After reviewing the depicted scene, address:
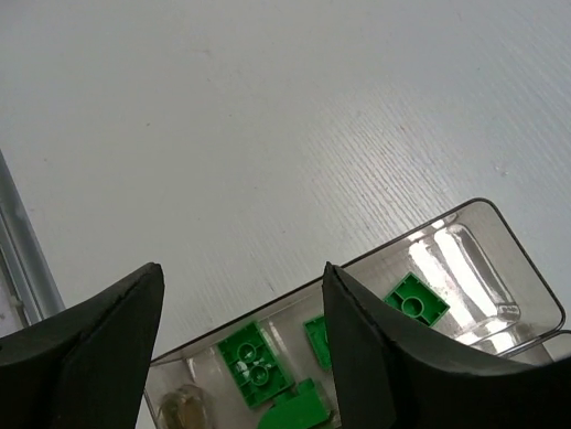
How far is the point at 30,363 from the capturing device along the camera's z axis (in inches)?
2.50

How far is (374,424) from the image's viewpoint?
87 mm

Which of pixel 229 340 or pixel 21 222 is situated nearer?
pixel 229 340

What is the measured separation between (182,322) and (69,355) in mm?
251

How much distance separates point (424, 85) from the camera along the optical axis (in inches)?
12.72

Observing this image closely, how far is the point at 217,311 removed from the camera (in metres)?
0.314

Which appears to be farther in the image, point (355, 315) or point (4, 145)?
point (4, 145)

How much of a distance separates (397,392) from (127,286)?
0.077m

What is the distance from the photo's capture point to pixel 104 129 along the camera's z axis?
36.6cm

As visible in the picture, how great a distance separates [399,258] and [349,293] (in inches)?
7.65

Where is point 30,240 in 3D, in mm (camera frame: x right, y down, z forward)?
(-221, 23, 358)

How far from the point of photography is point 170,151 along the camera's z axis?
1.147 ft

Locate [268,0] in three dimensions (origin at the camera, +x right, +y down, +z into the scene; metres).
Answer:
(-0.015, -0.178, 0.362)

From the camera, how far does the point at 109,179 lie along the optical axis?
35.4 cm

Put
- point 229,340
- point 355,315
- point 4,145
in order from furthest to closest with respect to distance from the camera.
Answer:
point 4,145, point 229,340, point 355,315

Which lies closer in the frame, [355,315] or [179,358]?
[355,315]

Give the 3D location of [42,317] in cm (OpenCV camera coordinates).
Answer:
(-20.0, 8.5, 34.0)

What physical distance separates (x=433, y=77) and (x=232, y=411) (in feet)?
0.918

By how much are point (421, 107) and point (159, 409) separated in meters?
0.270

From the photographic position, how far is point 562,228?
0.940ft

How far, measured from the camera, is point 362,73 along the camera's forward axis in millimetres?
334

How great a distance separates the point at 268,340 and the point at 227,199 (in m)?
0.110

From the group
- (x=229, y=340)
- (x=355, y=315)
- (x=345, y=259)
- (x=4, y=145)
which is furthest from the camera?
(x=4, y=145)
